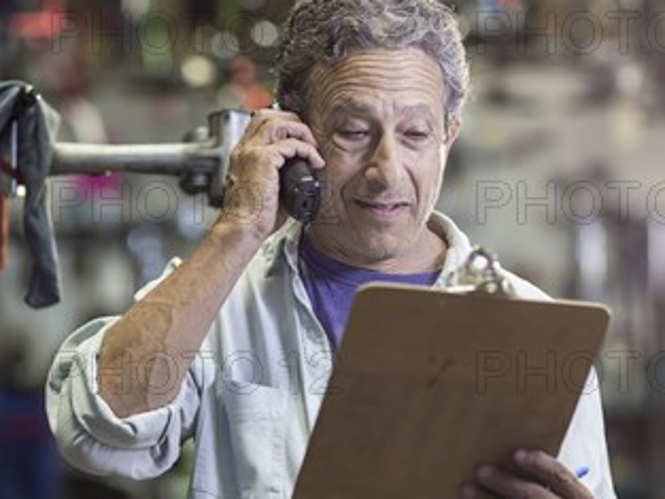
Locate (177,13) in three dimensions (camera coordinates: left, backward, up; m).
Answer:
(0.61, -7.92, 0.93)

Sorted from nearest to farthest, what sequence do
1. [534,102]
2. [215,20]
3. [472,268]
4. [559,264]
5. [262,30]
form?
1. [472,268]
2. [262,30]
3. [215,20]
4. [534,102]
5. [559,264]

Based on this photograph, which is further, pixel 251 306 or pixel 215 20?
pixel 215 20

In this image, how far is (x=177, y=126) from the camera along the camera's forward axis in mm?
11674

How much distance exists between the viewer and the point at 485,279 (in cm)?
222

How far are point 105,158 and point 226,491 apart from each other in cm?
72

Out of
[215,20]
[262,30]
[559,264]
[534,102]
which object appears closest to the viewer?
[262,30]

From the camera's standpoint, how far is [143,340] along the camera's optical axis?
2.37 metres

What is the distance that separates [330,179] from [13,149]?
625 millimetres

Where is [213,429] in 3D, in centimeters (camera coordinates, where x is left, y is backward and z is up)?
(15, -255, -23)

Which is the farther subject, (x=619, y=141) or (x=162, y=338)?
(x=619, y=141)

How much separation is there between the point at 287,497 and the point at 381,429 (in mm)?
335

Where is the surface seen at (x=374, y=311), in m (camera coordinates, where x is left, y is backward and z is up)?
(-0.04, -2.09, -0.06)

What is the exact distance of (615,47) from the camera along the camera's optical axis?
7.98 metres

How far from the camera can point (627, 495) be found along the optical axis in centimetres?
970

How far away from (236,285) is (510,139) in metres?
8.90

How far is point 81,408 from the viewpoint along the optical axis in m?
2.38

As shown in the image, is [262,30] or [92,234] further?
[92,234]

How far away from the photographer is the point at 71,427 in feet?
7.88

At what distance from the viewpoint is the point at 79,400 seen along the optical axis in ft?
7.83

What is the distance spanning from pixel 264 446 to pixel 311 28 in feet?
1.81

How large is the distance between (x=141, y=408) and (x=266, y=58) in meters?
3.80

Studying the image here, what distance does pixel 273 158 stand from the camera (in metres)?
2.47
